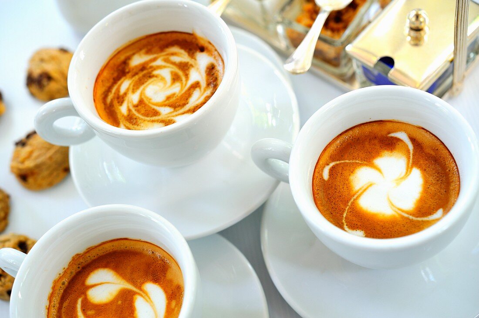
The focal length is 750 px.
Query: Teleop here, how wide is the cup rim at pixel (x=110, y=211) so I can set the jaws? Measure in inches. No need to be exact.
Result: Somewhere near 3 in.
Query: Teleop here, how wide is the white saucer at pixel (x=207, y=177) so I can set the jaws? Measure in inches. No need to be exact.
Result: Somewhere near 5 in.
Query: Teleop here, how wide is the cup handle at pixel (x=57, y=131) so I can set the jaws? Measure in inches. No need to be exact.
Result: Somewhere near 1 in.
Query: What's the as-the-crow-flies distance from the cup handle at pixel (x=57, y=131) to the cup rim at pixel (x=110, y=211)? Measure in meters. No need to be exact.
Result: 0.08 m
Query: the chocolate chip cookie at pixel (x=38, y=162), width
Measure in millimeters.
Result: 38 mm
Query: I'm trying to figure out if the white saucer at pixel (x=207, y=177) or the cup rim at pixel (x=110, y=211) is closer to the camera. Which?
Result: The cup rim is the nearer one.
